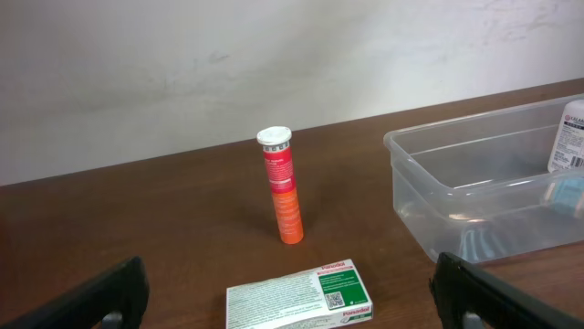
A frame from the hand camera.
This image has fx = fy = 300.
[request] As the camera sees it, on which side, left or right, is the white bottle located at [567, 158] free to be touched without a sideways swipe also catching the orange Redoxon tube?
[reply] right
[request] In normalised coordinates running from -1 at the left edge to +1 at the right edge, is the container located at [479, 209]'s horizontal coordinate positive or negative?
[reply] positive
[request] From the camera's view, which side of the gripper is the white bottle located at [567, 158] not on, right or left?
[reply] left
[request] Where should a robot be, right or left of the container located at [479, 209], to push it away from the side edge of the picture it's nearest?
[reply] right
